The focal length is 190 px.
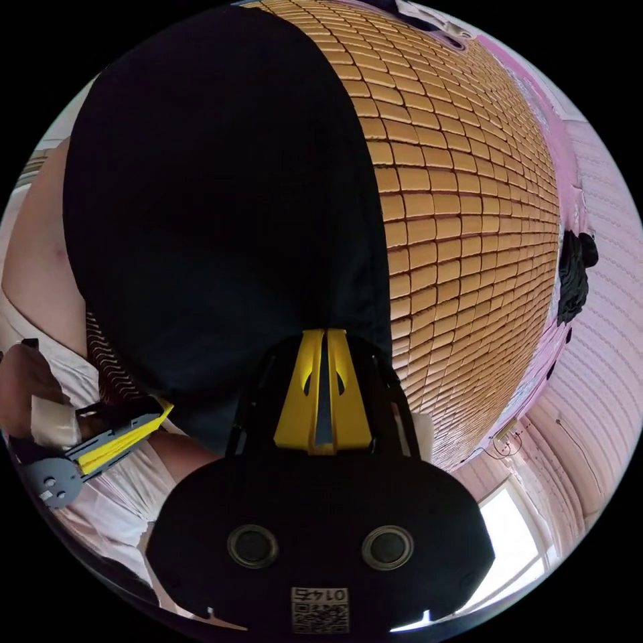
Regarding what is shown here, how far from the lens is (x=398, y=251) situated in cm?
14.7

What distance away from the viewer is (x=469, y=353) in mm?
227

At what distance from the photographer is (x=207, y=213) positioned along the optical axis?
0.335 ft

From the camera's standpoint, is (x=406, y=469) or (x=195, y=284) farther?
(x=195, y=284)

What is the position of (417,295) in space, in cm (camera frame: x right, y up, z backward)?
(9.4, 3.3, -16.9)

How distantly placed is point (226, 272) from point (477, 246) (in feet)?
0.822

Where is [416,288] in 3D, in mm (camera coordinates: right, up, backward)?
(91, 39, -166)

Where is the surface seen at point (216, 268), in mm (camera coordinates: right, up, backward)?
(-78, 44, -121)

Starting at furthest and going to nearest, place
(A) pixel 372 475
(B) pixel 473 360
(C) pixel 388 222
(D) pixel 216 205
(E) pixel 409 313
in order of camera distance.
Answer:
(B) pixel 473 360
(E) pixel 409 313
(C) pixel 388 222
(D) pixel 216 205
(A) pixel 372 475

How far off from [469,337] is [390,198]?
208mm

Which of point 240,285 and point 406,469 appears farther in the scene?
point 240,285

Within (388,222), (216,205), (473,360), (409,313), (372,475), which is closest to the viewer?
(372,475)

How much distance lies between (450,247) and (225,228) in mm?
199

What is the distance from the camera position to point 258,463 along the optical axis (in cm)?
4.6

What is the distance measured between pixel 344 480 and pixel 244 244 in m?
0.141

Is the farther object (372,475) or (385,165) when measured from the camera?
(385,165)

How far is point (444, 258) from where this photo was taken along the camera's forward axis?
154 mm

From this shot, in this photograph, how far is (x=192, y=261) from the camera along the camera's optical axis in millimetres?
115

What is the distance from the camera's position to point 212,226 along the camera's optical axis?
0.107 meters

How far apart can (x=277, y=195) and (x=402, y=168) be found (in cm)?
10.5

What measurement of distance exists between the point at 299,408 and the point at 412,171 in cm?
18.8

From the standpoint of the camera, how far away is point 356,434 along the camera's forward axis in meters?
0.060

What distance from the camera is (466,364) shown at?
0.775ft
